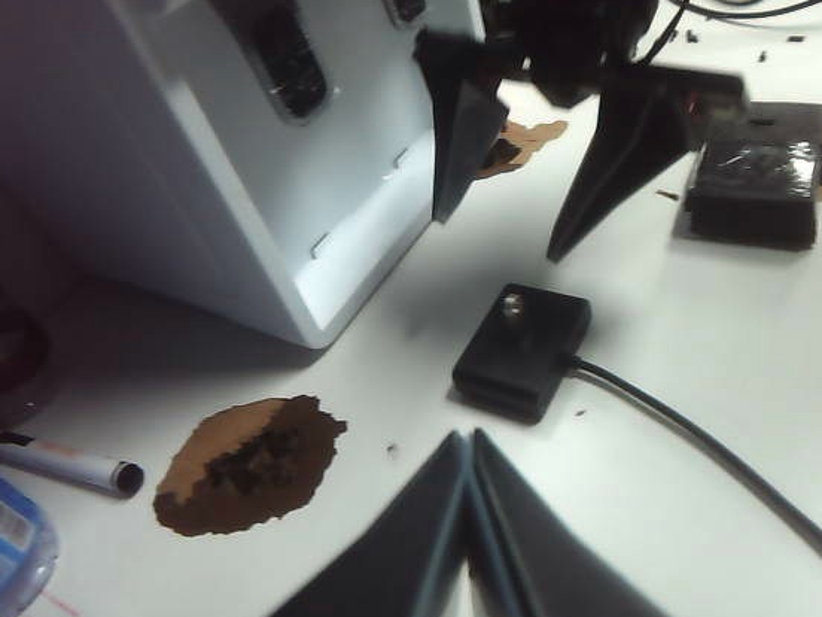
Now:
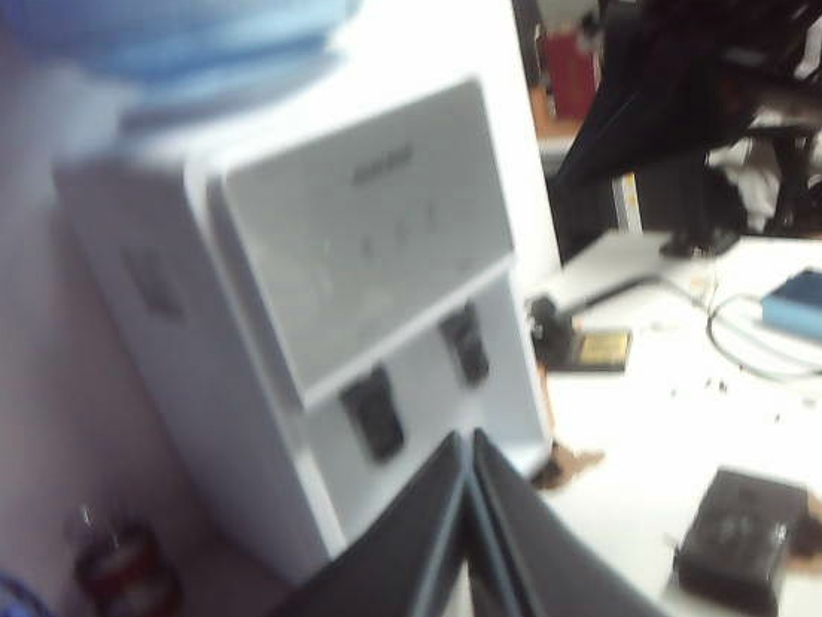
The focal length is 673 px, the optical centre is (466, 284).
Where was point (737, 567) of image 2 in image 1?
[766, 188]
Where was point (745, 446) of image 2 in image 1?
hidden
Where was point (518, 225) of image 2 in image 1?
out of view
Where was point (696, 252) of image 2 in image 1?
out of view
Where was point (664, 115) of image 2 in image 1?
out of view
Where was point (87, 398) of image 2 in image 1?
out of view
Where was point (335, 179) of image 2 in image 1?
out of view
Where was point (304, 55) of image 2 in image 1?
out of view
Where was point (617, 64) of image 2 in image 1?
out of view
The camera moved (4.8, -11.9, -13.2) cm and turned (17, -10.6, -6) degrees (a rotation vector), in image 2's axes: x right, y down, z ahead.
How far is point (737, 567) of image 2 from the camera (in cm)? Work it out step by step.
Same point in image 1: (766, 188)
Lens distortion: small
Without the rotation = (766, 188) rotated by (-17, 10.6, 6) degrees = (934, 433)
Disparity in x = 934 - 737 = 197 px
Pixels from centre = 934 - 466 = 468 px
Depth = (focal length * move right - pixels from centre * move ahead) / disparity = (673 * 4.8 - 468 * (-13.2)) / 197 = (3230.4 - (-6177.6)) / 197 = 9408 / 197 = 47.8 cm
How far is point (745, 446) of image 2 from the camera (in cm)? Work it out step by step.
Same point in image 1: hidden, so can't triangulate
Estimated depth ~ 62.1 cm
